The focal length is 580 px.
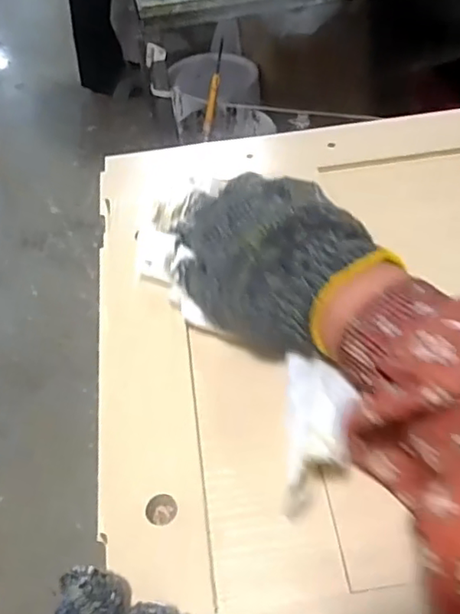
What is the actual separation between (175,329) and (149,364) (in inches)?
1.09

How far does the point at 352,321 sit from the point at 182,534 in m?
0.124

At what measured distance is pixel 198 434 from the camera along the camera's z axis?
0.298 m

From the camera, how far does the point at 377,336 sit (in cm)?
24.0

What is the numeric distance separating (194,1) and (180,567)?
1117 mm

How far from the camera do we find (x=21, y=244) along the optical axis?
2.017 m

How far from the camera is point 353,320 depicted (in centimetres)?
25.0

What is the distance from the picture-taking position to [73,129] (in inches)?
89.62

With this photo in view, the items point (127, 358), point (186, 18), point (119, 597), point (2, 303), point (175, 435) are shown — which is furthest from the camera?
point (2, 303)

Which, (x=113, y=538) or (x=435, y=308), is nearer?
(x=435, y=308)

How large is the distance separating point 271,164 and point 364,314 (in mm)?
216

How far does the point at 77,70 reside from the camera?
90.79 inches

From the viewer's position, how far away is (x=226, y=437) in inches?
11.74

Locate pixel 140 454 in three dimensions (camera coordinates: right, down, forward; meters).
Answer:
(-0.045, 0.074, 0.290)

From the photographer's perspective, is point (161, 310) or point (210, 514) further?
point (161, 310)

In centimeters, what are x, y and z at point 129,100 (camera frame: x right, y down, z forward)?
(-42.4, -86.8, 245.4)

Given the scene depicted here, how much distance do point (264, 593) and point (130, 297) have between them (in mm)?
188

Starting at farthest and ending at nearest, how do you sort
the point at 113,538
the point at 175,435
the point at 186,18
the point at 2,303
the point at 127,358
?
the point at 2,303 → the point at 186,18 → the point at 127,358 → the point at 175,435 → the point at 113,538

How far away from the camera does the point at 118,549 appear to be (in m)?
0.260

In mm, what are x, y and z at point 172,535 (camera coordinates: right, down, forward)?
(-26, 105, 265)

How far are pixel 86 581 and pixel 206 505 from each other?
0.206ft

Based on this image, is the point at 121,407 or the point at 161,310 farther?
the point at 161,310

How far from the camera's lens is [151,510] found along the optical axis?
0.276 metres
